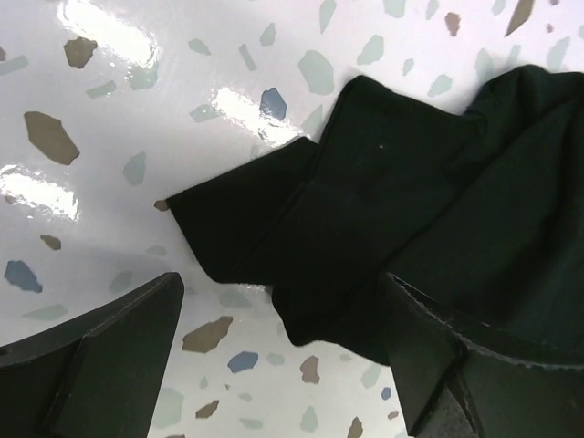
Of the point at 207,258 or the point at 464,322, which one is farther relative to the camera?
the point at 207,258

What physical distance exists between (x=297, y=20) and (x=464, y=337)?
136 mm

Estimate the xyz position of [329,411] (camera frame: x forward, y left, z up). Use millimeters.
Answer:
(212, -19, -113)

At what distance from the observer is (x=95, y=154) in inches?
5.35

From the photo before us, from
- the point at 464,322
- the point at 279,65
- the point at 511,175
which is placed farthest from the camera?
the point at 511,175

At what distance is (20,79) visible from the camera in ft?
0.40

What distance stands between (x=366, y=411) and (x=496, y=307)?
0.336ft

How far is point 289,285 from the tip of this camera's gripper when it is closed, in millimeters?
25

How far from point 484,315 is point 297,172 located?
0.14 m

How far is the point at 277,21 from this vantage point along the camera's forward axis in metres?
0.15

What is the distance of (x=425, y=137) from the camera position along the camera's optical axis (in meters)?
0.18

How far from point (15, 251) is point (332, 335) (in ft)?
0.46

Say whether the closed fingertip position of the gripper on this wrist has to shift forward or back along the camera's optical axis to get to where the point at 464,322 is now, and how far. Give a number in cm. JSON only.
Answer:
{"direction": "back", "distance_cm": 5.7}

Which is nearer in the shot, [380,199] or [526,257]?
[380,199]

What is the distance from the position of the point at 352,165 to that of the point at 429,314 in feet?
0.30

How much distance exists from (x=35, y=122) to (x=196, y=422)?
0.510 ft

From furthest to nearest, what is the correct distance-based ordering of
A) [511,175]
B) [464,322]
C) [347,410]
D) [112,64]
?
[347,410]
[511,175]
[112,64]
[464,322]

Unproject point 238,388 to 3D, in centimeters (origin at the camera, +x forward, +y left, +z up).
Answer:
(18.6, 3.1, -8.7)

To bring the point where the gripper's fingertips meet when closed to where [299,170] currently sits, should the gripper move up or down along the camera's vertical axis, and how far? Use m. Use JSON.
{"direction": "up", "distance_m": 0.048}

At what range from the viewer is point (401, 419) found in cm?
23.7

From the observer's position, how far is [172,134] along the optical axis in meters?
0.14

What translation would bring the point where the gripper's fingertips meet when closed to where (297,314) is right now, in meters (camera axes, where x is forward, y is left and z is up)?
(0.027, -0.008, -0.021)

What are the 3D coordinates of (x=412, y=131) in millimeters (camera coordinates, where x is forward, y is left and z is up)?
(176, -57, 45)

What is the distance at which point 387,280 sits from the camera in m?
0.14

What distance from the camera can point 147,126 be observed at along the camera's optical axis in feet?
0.46

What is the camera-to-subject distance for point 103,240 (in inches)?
5.70

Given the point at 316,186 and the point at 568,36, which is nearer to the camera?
the point at 316,186
